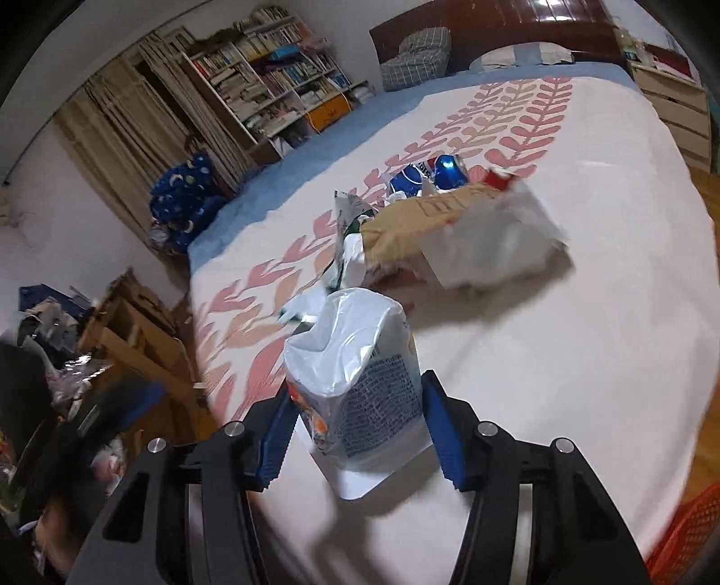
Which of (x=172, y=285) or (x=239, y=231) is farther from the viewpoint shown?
(x=172, y=285)

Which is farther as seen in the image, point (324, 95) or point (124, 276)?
point (324, 95)

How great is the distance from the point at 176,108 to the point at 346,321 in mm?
2621

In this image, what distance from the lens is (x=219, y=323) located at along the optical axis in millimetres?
339

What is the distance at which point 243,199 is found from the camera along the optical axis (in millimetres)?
1195

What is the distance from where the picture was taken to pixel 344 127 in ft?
3.973

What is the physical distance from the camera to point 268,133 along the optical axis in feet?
5.609

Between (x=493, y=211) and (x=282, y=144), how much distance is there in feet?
7.043

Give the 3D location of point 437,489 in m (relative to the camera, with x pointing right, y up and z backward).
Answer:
(0.036, -0.087, -0.109)

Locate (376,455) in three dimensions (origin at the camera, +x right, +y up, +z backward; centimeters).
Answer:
(0.6, -6.1, -10.3)

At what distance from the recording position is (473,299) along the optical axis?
0.175 m

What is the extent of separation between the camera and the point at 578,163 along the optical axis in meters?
0.225

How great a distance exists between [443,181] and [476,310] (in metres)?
0.196

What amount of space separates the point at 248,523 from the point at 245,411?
0.162 meters

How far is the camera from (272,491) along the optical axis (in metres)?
0.141

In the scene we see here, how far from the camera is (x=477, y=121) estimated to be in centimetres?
49.5

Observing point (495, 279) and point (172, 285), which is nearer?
point (495, 279)

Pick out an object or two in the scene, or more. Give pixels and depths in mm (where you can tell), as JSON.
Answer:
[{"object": "bed", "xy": [608, 315]}, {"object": "white plastic packet", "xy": [360, 383], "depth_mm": 82}, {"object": "brown paper bag", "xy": [419, 221], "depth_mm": 147}]
